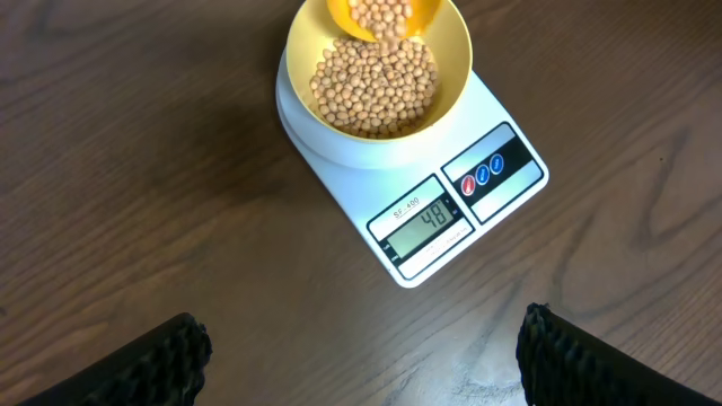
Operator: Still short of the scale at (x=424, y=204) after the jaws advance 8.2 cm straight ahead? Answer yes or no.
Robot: Yes.
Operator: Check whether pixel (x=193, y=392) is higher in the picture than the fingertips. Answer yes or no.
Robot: No.
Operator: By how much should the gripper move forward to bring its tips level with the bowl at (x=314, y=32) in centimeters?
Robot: About 20.2 cm.
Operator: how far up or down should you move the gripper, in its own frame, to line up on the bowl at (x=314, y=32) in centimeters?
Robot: Up by 6.8 cm.
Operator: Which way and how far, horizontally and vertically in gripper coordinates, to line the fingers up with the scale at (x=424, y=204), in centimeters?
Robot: Right by 4.7 cm and down by 5.3 cm.
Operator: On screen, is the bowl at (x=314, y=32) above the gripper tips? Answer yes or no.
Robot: Yes.
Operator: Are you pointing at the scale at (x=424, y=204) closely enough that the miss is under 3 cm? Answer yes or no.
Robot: No.
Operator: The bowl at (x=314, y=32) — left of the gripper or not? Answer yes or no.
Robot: Yes.
